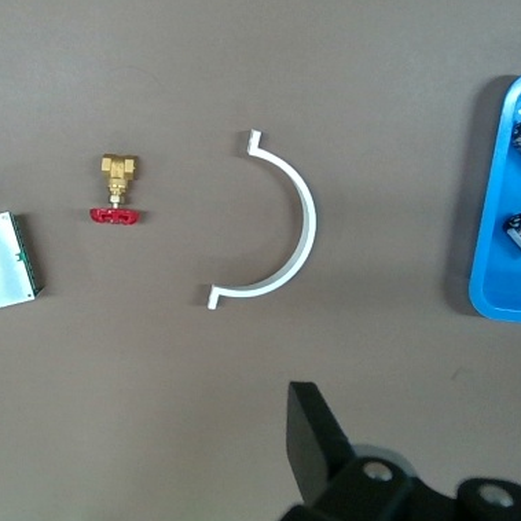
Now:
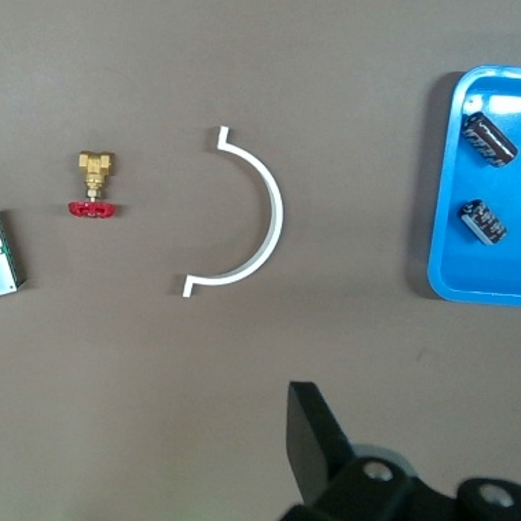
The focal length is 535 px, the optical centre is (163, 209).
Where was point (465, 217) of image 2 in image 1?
[511, 232]
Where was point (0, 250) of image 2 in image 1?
[18, 257]
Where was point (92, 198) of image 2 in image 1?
[115, 204]
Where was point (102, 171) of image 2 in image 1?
[126, 175]
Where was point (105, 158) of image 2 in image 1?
[129, 162]
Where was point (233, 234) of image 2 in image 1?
[262, 244]
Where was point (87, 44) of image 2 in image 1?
[112, 41]
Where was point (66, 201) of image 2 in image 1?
[88, 206]
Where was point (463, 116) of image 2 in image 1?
[514, 123]
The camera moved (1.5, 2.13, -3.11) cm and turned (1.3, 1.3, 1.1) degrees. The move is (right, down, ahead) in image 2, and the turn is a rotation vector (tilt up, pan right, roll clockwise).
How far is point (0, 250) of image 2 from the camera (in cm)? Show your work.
In image 1: (18, 257)
Lens distortion: small
Corrected for the turn = (18, 257) rotated by (-1.3, -1.3, -1.1) degrees = (6, 273)
Disparity in y = 273 - 250 = 23 px
Pixels from centre = 273 - 209 = 64 px
Depth = (focal length * move down - pixels from centre * move ahead) / disparity = (535 * 2.13 - 64 * (-3.11)) / 23 = (1139.55 - (-199.04)) / 23 = 1338.59 / 23 = 58.2 cm
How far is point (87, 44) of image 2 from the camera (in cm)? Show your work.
In image 1: (112, 41)
Lens distortion: small
Corrected for the turn = (112, 41) rotated by (-1.3, -1.3, -1.1) degrees = (97, 55)
Disparity in y = 55 - 44 = 11 px
Pixels from centre = 55 - 209 = -154 px
Depth = (focal length * move down - pixels from centre * move ahead) / disparity = (535 * 2.13 - (-154) * (-3.11)) / 11 = (1139.55 - 478.94) / 11 = 660.61 / 11 = 60.1 cm
